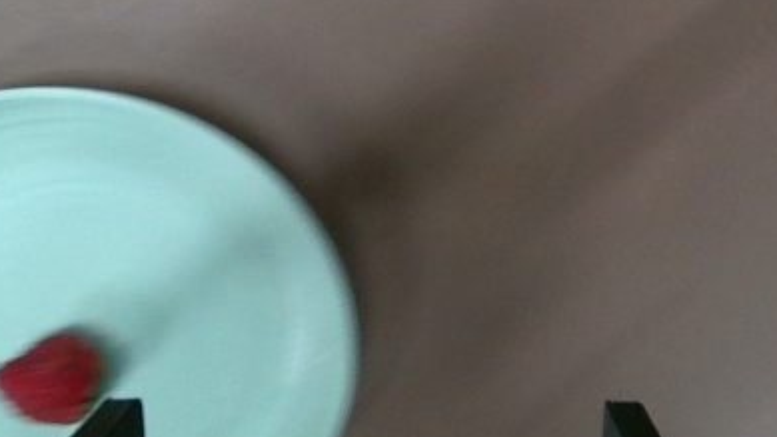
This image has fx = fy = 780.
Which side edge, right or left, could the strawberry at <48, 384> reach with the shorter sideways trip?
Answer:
left
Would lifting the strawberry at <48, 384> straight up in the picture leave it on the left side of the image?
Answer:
yes
